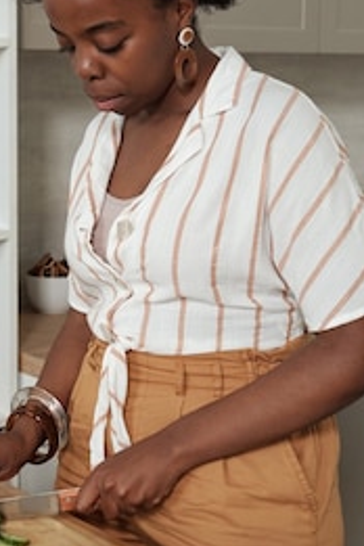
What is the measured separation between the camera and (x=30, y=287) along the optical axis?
2.91 metres

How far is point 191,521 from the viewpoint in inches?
66.4

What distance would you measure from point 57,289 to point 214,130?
129 cm

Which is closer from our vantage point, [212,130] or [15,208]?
[212,130]

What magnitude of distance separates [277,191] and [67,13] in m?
0.33

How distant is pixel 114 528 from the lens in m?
1.75

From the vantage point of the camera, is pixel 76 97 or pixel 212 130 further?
pixel 76 97

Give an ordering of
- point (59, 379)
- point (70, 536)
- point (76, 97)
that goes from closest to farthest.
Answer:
1. point (70, 536)
2. point (59, 379)
3. point (76, 97)

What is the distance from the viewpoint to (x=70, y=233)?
1.82 meters

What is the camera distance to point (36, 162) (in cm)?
299

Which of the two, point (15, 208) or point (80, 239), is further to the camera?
point (15, 208)

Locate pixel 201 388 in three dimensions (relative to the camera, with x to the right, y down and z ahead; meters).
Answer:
(0.02, 0.14, 1.70)

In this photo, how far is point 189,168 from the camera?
1.66m

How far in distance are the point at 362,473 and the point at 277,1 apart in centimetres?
102

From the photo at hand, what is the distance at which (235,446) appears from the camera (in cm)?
165

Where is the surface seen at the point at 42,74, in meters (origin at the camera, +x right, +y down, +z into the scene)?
(-0.31, -0.44, 2.97)

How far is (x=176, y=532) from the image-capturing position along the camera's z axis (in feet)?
5.56

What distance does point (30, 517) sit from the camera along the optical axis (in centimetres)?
164

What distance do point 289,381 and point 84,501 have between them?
11.2 inches

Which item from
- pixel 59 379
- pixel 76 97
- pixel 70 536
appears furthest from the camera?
pixel 76 97

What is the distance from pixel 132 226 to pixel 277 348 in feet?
0.78

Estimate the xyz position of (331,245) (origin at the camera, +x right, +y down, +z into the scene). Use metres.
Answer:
(0.18, -0.03, 1.61)

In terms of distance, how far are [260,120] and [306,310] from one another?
237 millimetres
